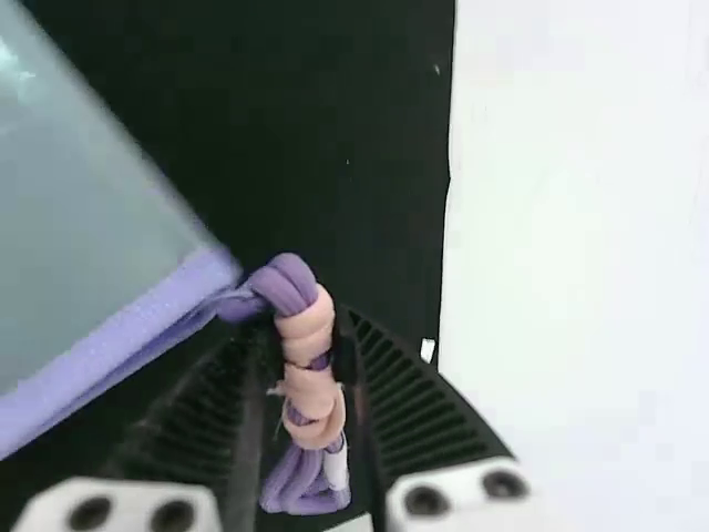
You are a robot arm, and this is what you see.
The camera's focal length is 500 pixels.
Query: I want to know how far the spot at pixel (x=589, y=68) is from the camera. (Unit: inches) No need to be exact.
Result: 15
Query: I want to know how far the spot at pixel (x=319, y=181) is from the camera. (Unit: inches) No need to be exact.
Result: 13
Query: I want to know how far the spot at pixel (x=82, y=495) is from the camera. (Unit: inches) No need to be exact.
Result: 3
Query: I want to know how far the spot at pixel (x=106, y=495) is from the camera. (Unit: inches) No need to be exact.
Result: 3
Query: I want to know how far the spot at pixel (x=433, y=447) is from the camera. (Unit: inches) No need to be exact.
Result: 4
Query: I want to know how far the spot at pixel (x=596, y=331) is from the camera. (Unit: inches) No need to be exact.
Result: 19
